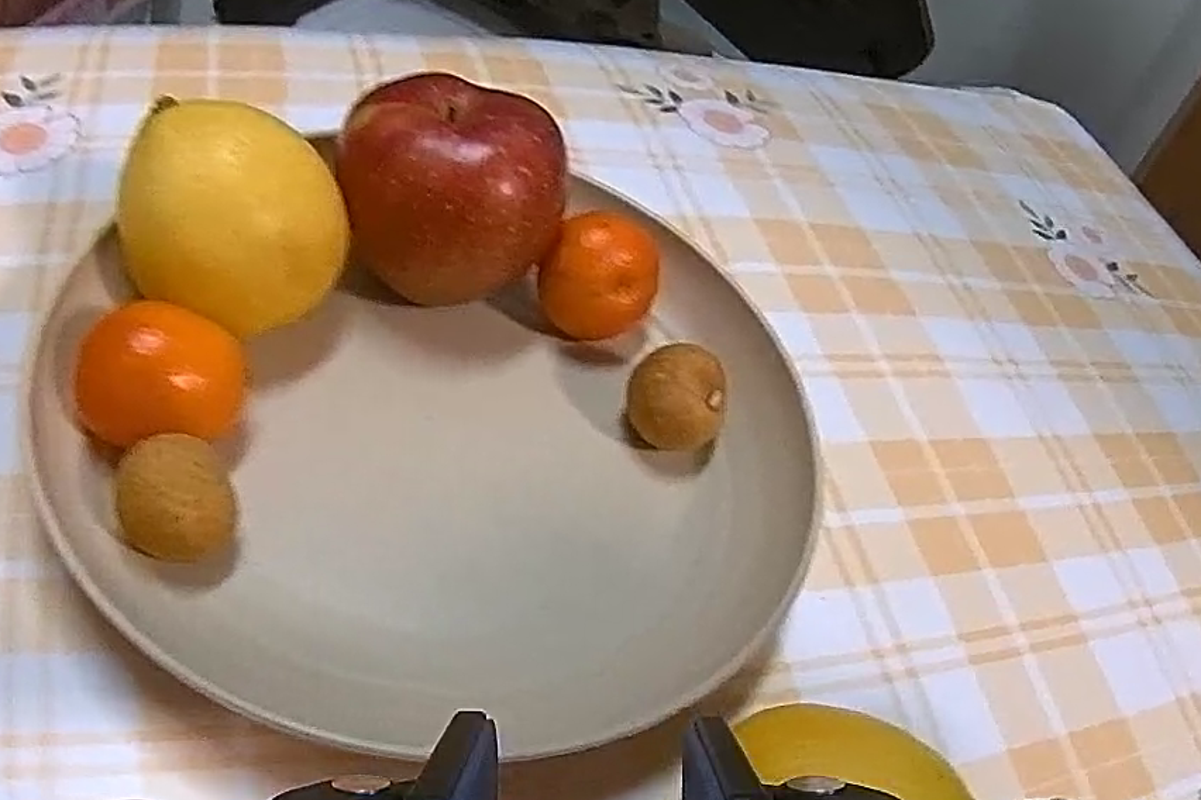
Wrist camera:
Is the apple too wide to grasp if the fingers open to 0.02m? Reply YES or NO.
YES
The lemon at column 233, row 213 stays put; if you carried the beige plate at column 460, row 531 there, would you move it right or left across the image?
left
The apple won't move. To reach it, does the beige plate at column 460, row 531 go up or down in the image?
up
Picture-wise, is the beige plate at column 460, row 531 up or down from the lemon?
down
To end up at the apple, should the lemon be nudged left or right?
right
